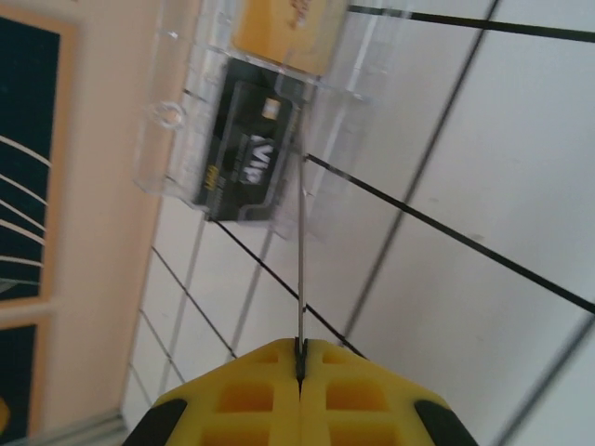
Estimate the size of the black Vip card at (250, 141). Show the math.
Real size ≈ 9.3 cm
Opposite edges: (231, 219), (269, 69)
Apparent size = √((269 - 231)² + (219 - 69)²) = 155 px
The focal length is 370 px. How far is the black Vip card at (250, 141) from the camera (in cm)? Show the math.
Distance = focal length × real size / apparent size = 370 × 9.3 / 155 = 22.2 cm
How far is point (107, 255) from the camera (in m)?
0.48
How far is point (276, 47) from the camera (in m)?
0.21
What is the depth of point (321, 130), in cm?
25.6
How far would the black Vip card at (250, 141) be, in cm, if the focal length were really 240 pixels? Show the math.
Distance = focal length × real size / apparent size = 240 × 9.3 / 155 = 14.4 cm
